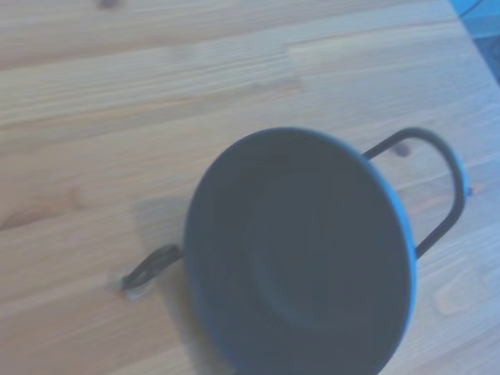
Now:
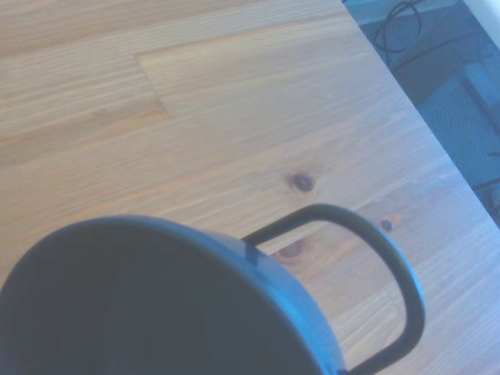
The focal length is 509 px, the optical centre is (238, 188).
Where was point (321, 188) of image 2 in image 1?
[416, 156]
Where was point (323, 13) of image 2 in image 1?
[436, 18]
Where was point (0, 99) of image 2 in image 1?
[192, 70]
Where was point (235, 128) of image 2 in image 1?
[352, 104]
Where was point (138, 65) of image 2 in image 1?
[284, 52]
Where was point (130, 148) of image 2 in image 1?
[274, 111]
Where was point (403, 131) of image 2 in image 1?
[495, 119]
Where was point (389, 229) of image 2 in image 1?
[470, 194]
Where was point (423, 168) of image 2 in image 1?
out of view
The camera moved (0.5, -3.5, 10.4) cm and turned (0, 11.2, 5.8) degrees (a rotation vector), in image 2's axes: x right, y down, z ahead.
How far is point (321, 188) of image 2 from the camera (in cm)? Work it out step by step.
Match in image 1: (416, 156)
Lens distortion: small
With the camera's turn undone = (416, 156) rotated by (0, -11.2, -5.8) degrees = (306, 145)
Parallax in y = 145 - 188 = -43 px
Pixels from centre = 145 - 188 = -43 px
Depth = (focal length * move down - pixels from centre * move ahead) / parallax = (509 * (-3.5) - (-43) * 10.4) / (-43) = (-1781.5 - (-447.2)) / (-43) = -1334.3 / (-43) = 31.0 cm
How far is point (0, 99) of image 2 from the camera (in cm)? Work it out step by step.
Match in image 1: (192, 70)
Lens distortion: small
With the camera's turn undone = (192, 70) rotated by (0, -11.2, -5.8) degrees = (76, 76)
Parallax in x = 76 - 0 = 76 px
Pixels from centre = 76 - 238 = -162 px
Depth = (focal length * move right - pixels from centre * move ahead) / parallax = (509 * 0.5 - (-162) * 10.4) / 76 = (254.5 - (-1684.8)) / 76 = 1939.3 / 76 = 25.5 cm
